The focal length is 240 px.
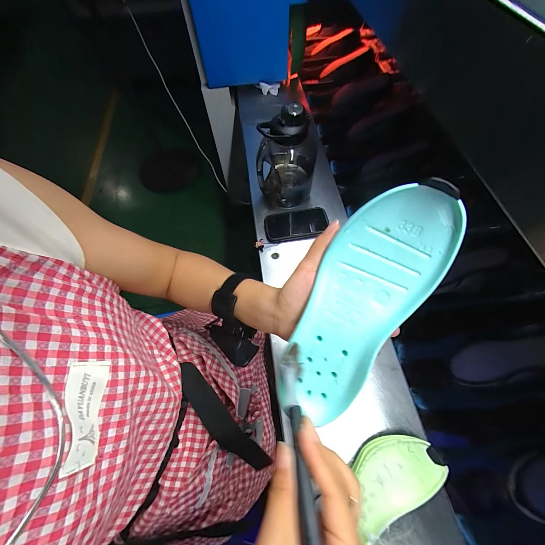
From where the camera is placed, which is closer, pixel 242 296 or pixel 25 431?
pixel 25 431

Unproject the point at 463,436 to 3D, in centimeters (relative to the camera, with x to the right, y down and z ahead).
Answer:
(38.1, 32.8, 48.8)

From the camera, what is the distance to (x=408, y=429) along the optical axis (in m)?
0.412

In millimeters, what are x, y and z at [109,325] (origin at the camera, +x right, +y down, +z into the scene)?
(-135, 44, 203)

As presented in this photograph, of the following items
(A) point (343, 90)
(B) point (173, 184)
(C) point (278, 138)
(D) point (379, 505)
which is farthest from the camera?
(B) point (173, 184)

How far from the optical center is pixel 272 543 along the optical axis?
148 millimetres

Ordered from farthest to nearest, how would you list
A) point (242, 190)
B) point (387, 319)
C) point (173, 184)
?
point (173, 184), point (242, 190), point (387, 319)

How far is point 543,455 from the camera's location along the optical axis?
1.302 feet

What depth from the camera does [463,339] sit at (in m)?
0.505

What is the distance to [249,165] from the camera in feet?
2.482

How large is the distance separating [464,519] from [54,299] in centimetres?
65.3

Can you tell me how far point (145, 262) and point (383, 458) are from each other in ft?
1.486

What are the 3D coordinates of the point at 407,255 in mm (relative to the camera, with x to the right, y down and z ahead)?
(112, -14, 203)

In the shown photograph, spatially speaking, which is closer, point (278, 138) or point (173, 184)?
point (278, 138)

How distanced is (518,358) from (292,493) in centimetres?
53.3

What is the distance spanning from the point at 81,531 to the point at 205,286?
0.684ft

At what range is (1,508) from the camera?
4.84 inches

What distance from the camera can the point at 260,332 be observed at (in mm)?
517

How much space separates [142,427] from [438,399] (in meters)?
0.529

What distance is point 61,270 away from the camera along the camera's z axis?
180 millimetres

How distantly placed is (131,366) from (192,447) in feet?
0.582

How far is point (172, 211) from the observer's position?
186.8 centimetres

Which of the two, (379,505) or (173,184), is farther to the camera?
(173,184)
